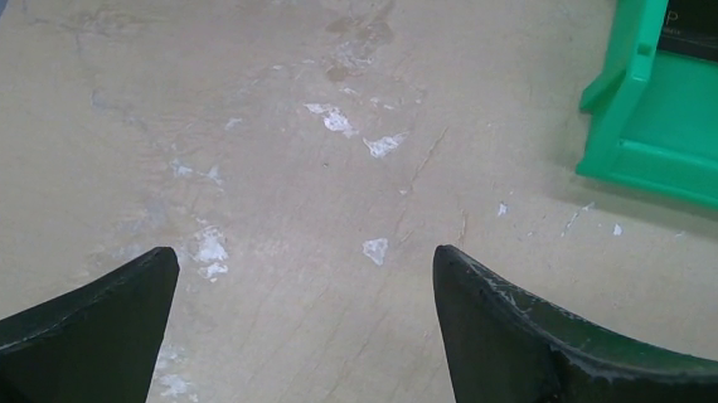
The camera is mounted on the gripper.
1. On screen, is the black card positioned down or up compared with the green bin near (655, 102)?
Up
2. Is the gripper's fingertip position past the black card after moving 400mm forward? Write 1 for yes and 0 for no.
1
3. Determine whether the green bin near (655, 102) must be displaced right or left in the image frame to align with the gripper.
Left
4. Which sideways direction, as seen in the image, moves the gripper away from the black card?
Left
